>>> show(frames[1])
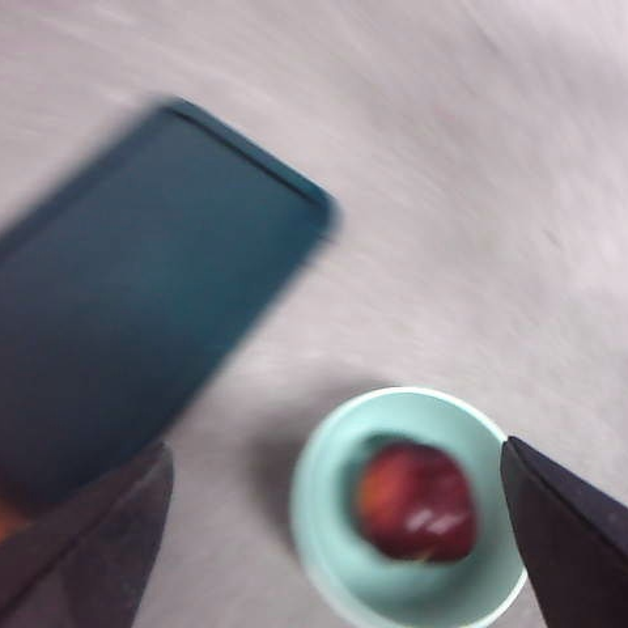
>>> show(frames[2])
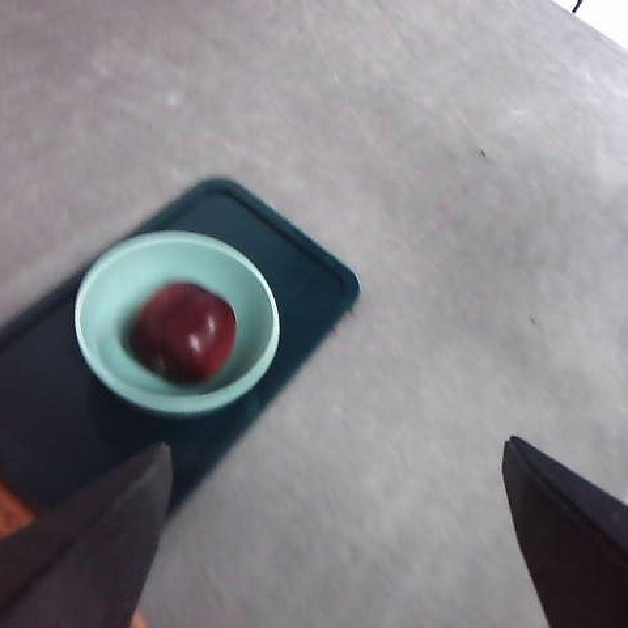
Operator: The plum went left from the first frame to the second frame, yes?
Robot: yes
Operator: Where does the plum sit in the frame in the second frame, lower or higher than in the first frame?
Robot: higher
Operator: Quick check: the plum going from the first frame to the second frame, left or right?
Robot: left
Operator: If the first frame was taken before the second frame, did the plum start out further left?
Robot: no
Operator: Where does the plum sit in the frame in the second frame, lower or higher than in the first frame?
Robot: higher
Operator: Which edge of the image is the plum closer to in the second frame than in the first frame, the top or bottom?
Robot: top
